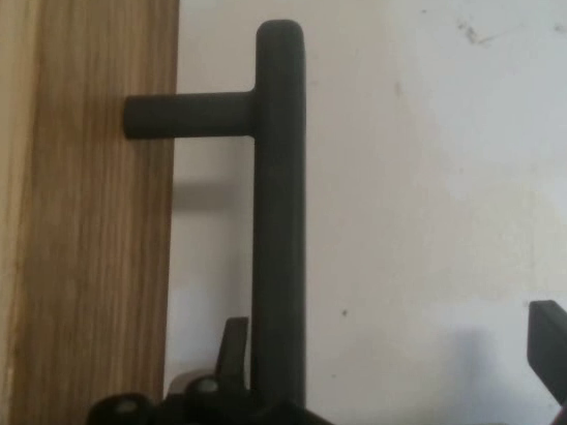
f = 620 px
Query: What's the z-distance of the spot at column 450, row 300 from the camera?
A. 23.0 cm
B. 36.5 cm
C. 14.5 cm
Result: A
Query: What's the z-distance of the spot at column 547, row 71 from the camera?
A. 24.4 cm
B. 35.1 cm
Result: A
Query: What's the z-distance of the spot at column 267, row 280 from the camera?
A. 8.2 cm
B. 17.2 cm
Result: B
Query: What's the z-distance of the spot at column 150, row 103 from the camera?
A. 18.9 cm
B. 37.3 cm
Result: A
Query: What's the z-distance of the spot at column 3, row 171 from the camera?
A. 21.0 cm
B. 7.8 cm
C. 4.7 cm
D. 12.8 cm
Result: D
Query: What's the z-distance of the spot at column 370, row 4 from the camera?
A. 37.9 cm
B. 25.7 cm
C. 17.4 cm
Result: B
